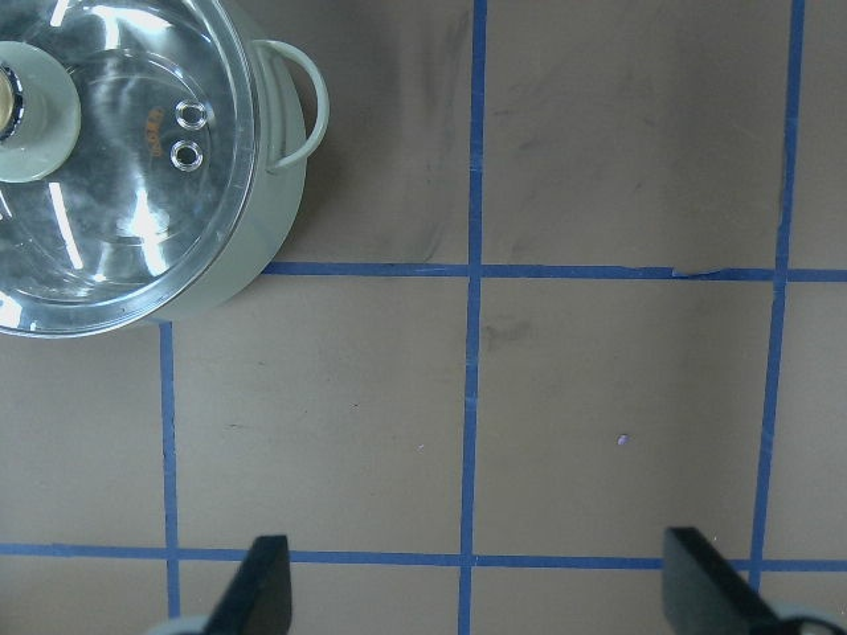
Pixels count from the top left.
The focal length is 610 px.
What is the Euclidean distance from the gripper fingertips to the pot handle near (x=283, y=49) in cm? 29.3 cm
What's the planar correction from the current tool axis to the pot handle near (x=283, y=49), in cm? 9.3 cm left, then 19.1 cm up
